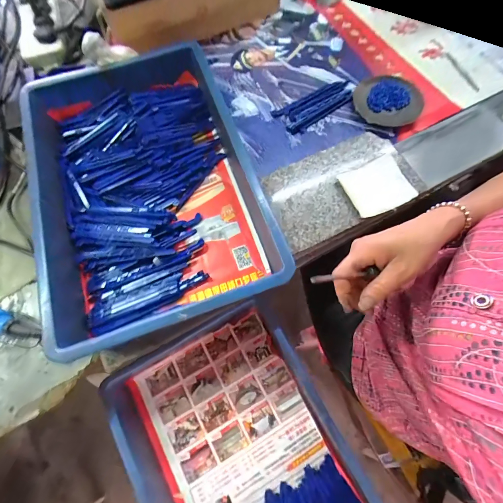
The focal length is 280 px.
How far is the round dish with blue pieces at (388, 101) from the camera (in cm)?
48.9
